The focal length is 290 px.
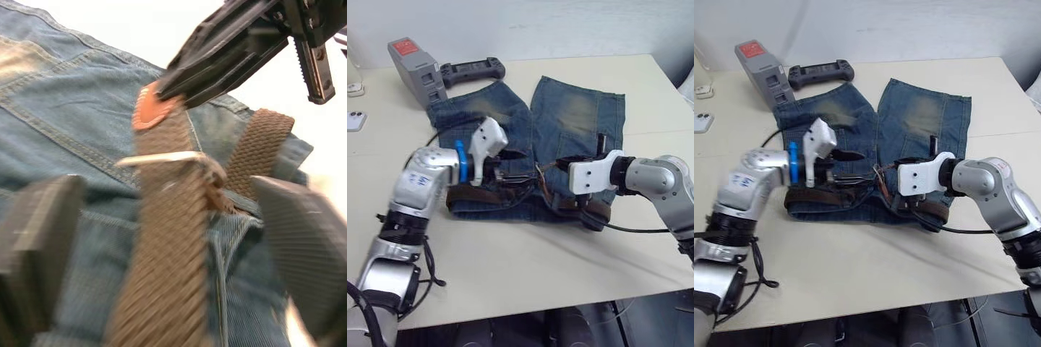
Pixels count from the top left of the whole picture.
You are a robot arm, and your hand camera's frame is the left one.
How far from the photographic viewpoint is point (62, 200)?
7.6 centimetres

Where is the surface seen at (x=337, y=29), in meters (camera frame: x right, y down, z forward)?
(0.085, -0.075, 0.154)

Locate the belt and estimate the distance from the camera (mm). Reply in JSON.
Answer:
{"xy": [163, 274], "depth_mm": 104}

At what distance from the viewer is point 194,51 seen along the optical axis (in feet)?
0.478

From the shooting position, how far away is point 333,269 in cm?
6.4

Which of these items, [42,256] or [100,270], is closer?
[42,256]

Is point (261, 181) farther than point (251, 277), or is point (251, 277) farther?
point (251, 277)

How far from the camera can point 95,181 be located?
208 mm

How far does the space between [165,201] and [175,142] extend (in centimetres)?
3.1

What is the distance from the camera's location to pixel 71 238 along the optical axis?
0.084 metres

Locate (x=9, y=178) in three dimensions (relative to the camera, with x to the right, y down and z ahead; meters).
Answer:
(-0.113, 0.004, 0.188)

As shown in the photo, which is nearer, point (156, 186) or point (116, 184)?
point (156, 186)

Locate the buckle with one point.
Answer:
(170, 159)

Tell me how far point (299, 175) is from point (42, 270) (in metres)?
0.222

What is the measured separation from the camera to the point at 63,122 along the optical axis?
23.3 cm

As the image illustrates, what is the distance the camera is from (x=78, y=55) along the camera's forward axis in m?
0.307

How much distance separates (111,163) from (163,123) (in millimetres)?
81

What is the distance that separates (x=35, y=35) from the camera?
31.5 cm
